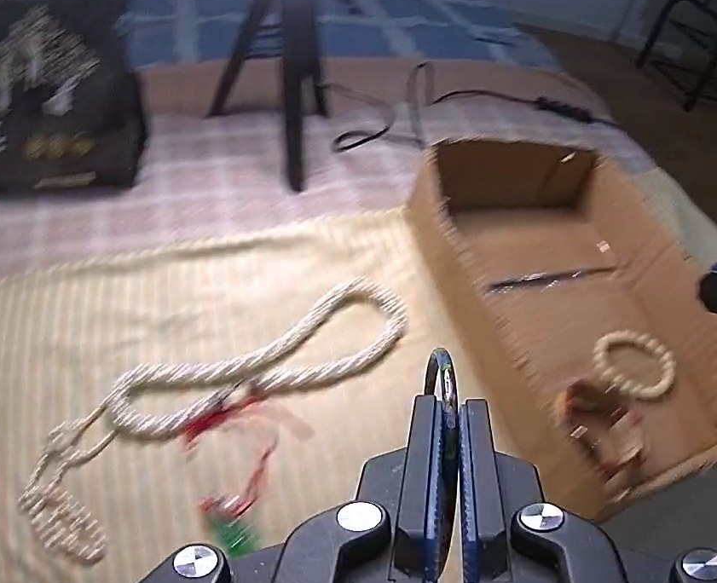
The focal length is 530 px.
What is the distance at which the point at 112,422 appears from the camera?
0.258 m

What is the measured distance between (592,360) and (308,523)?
29.6cm

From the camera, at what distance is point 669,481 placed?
207mm

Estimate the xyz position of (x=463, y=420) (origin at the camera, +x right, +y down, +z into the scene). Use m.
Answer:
(0.022, 0.028, 0.111)

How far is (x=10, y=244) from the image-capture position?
1.047 ft

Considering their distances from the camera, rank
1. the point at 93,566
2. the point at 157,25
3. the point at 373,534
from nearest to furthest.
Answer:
the point at 373,534 → the point at 93,566 → the point at 157,25

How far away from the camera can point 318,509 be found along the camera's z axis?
0.246 m

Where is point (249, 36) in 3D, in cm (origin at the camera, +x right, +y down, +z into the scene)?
(-9.5, -20.5, 38.8)

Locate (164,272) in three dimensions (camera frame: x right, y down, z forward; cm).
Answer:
(-12.6, -1.2, 32.6)

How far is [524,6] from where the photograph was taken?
1.748 metres

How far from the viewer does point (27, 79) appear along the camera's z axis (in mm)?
298

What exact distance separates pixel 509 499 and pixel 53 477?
0.808 feet

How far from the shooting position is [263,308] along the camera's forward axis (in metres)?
0.321

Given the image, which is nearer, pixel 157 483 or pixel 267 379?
pixel 157 483

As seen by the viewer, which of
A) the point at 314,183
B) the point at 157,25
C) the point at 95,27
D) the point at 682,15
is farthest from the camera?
the point at 682,15

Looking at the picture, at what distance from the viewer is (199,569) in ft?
0.228

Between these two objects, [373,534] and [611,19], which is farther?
[611,19]

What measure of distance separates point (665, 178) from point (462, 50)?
342 mm

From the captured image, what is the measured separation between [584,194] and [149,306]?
0.352 m

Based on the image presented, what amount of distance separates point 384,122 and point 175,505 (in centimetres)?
38.1

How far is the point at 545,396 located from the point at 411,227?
0.187m

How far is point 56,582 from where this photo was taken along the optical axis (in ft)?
0.645
